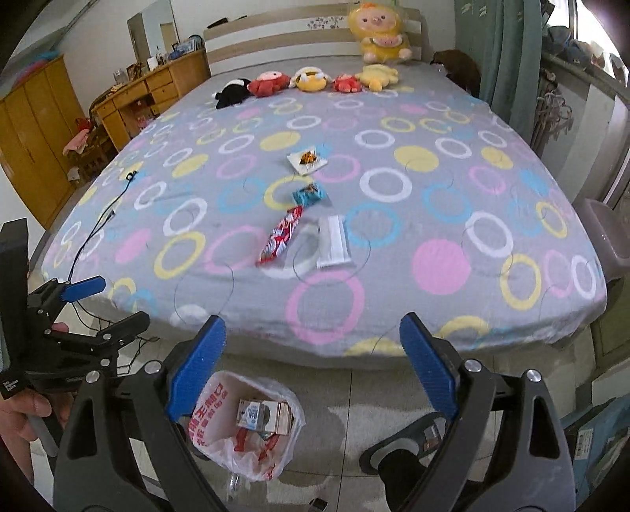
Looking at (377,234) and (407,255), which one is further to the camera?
(377,234)

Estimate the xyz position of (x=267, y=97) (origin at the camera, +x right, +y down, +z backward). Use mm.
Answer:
(-208, -680, -890)

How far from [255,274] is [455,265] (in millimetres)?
302

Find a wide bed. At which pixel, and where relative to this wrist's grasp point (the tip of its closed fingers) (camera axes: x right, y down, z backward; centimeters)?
(393,252), offset (11.7, -3.7, -22.2)

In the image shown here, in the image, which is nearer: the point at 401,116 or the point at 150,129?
the point at 401,116

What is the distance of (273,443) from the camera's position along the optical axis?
1.696 feet

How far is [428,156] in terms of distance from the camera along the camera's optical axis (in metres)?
0.501

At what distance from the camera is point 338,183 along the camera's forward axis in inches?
18.32

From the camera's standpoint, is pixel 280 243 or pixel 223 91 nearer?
pixel 280 243

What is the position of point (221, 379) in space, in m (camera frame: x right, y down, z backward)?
(-0.222, 0.297, -0.483)

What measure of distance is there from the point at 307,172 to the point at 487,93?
1.298 metres

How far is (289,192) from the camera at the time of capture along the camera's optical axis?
46.1 centimetres

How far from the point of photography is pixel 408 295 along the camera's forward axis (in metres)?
0.308

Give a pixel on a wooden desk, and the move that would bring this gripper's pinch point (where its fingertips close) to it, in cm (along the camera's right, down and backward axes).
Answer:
(157,86), offset (-126.4, -136.3, -114.7)

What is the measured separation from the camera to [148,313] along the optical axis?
0.344 metres

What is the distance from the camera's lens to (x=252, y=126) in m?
0.696

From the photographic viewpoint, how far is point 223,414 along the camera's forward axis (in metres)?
0.504

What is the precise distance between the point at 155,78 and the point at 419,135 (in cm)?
196.9

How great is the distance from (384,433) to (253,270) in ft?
1.952
